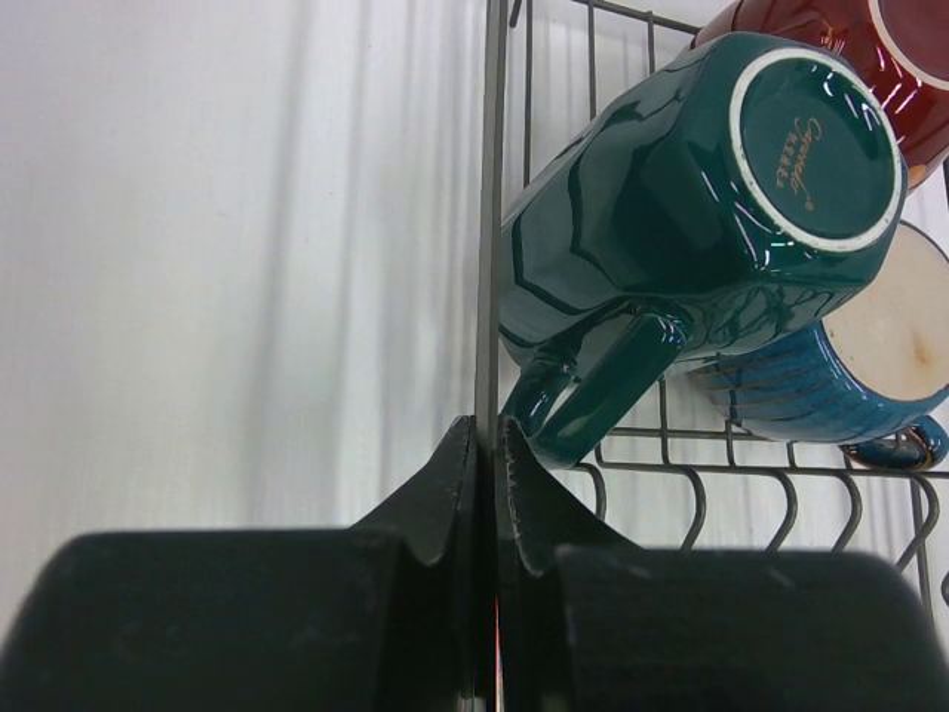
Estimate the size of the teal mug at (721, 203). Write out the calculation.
Actual span: about 12.1 cm
Edge pixels: (501, 334), (881, 110)
Span in the image = sqrt((881 - 501)^2 + (334 - 110)^2) = 441 px
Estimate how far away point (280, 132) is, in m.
0.228
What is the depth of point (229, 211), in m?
0.218
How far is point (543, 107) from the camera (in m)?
0.265
